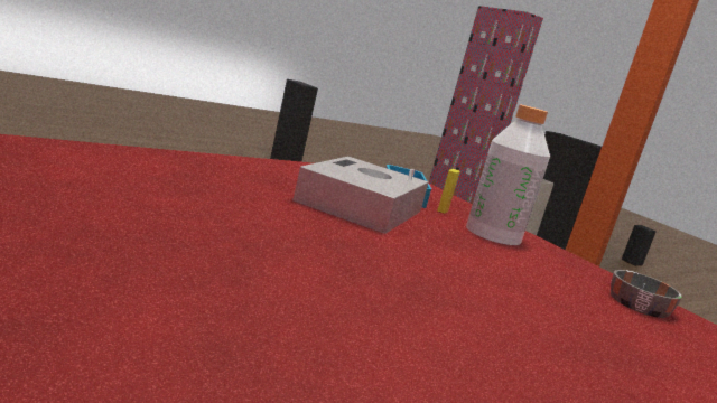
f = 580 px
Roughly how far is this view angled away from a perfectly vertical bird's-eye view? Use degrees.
75°

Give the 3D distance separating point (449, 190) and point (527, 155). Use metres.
0.11 metres

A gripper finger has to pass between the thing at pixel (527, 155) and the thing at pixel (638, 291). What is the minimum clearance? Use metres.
0.11 metres

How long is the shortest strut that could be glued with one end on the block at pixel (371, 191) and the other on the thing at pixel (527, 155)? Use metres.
0.05 metres

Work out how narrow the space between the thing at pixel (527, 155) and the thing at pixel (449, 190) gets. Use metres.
0.03 metres

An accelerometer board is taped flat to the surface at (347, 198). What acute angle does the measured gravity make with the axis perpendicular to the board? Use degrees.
90°

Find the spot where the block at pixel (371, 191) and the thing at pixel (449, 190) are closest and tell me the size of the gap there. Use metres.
0.03 metres

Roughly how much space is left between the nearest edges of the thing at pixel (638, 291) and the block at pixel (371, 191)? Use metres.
0.20 metres

